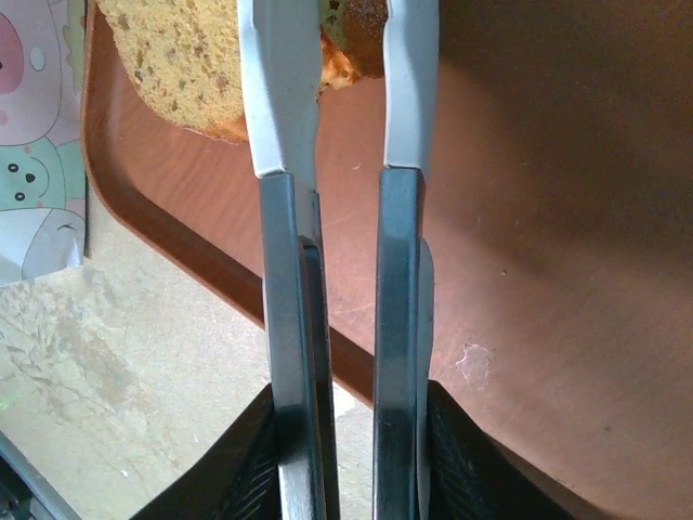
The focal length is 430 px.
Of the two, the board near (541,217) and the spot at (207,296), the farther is the spot at (207,296).
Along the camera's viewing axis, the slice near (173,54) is 0.132m out.
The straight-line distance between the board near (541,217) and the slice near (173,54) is 0.121m.
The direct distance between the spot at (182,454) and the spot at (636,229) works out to 0.237m.
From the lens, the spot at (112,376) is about 0.246m away.
